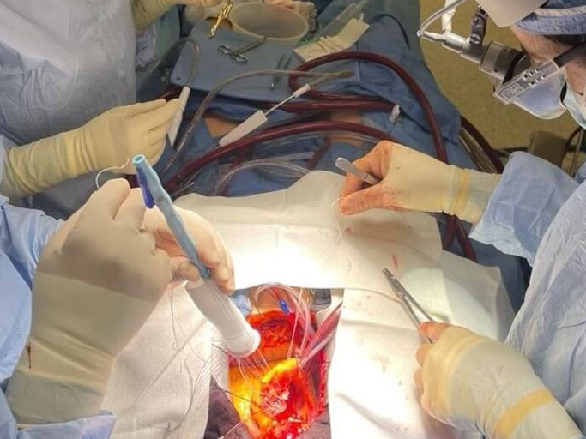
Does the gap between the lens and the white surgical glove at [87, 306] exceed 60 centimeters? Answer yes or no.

Yes

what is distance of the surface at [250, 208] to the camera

142 centimeters

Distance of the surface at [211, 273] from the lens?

121 centimeters

